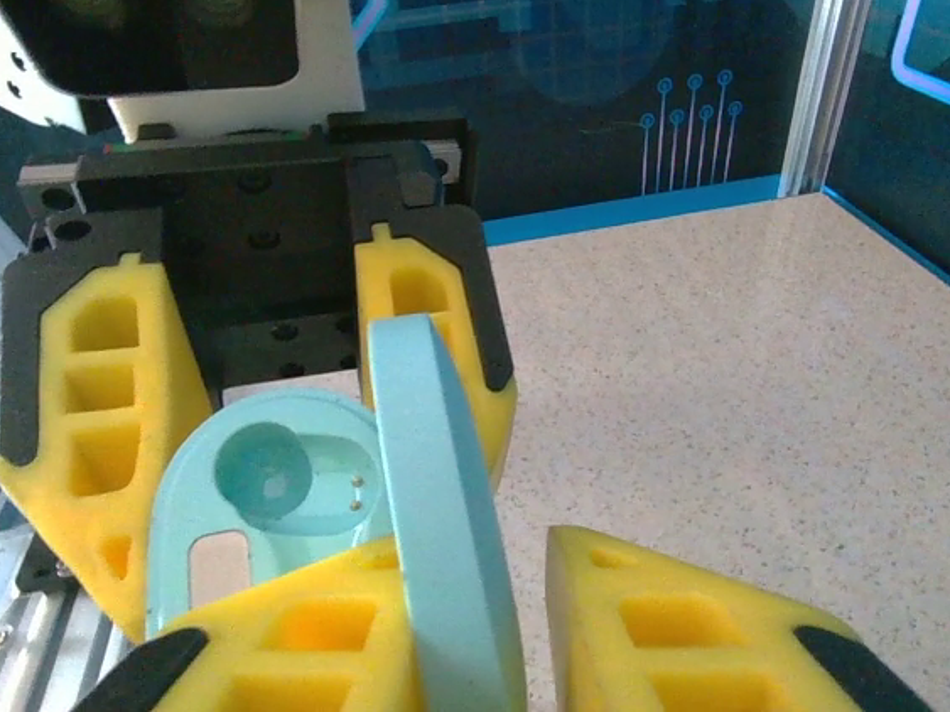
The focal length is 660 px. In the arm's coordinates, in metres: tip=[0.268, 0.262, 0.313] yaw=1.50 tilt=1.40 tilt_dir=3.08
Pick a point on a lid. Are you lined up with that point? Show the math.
Lid: at (442, 527)
Spot straight below the gripper: (496, 559)
Gap right in the picture: about -0.005 m
Gap up in the picture: about -0.012 m, after correcting for the viewing angle (in raw pixels, the point is above the landing spot)
Picture right, in the arm's axes = (cos(yaw), sin(yaw)) = (cos(1.50), sin(1.50)) = (0.071, 0.997)
Picture up, in the arm's axes = (-sin(yaw), cos(yaw)) = (-0.997, 0.071)
Move = gap right * picture right + gap up * picture up = -0.005 * (0.071, 0.997) + (-0.012) * (-0.997, 0.071) = (0.012, -0.006) m
Target = tip + move = (0.268, 0.262) + (0.012, -0.006) = (0.280, 0.256) m
Length of the move = sqrt(0.012^2 + (-0.006)^2) = 0.013 m
Lined up (within 0.02 m)? 0.013 < 0.02, so yes
